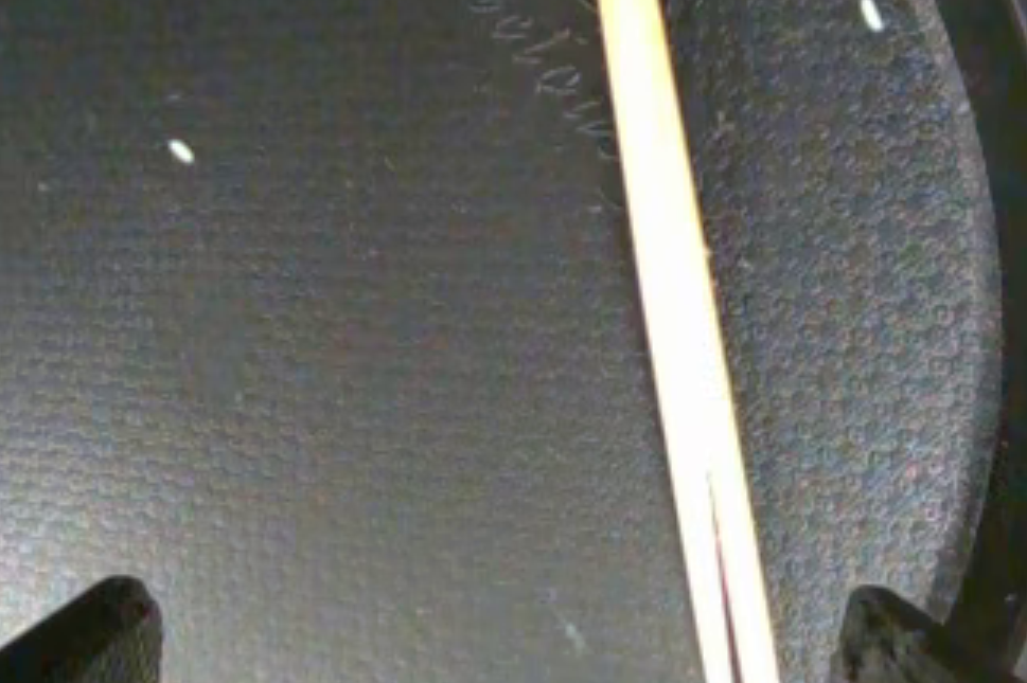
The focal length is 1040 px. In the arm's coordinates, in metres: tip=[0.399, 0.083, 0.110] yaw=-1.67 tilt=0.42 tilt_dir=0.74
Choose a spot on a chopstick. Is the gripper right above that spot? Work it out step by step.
Chopstick: pixel (672, 258)
Spot straight below the gripper: (672, 360)
Offset right in the image ≈ 0.000 m
Offset up in the image ≈ 0.019 m
Image right, in the arm's axes = (cos(yaw), sin(yaw)) = (cos(-1.67), sin(-1.67)) = (-0.099, -0.995)
Image up, in the arm's axes = (-sin(yaw), cos(yaw)) = (0.995, -0.099)
Move = offset right × image right + offset up × image up = 0.000 × (-0.099, -0.995) + 0.019 × (0.995, -0.099) = (0.019, -0.002) m
Goal = tip + move = (0.399, 0.083) + (0.019, -0.002) = (0.418, 0.081) m
Distance to move = √(0.019² + (-0.002)²) = 0.019 m
Lined up (within 0.02 m)? 0.019 < 0.02, so yes
